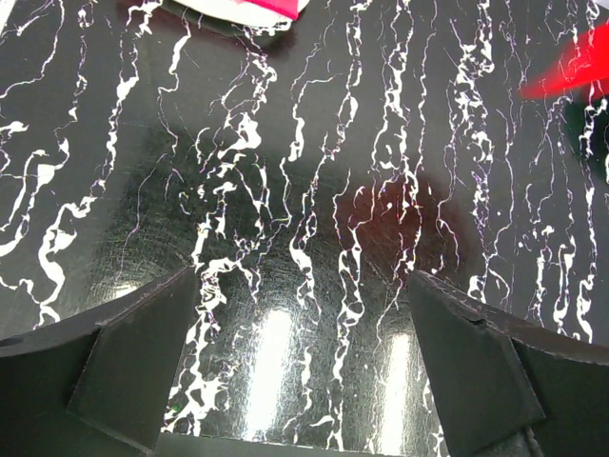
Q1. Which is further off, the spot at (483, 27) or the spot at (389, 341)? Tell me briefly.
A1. The spot at (483, 27).

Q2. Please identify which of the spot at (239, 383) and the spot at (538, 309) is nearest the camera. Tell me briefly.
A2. The spot at (239, 383) is closer.

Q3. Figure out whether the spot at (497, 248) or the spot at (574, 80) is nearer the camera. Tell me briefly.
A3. Going with the spot at (497, 248).

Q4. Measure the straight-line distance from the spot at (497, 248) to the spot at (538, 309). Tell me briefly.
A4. It comes to 9.3 cm.

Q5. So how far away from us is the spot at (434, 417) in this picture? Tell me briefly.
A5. About 39.0 cm from the camera.

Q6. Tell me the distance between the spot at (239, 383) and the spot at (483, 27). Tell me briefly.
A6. Roughly 55.8 cm in a straight line.

